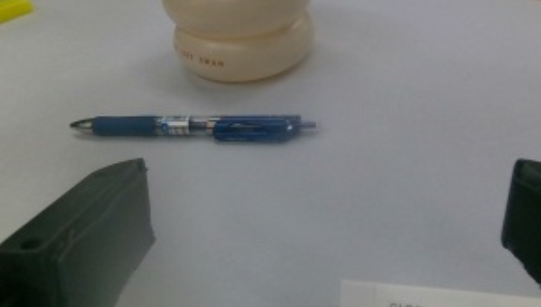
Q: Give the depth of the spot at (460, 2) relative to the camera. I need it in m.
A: 0.344
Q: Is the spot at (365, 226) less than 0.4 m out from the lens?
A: Yes.
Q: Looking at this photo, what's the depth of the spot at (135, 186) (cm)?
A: 7.9
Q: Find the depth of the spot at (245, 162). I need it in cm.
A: 21.2
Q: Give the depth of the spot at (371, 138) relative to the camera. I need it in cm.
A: 21.7
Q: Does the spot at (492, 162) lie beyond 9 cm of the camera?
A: Yes.
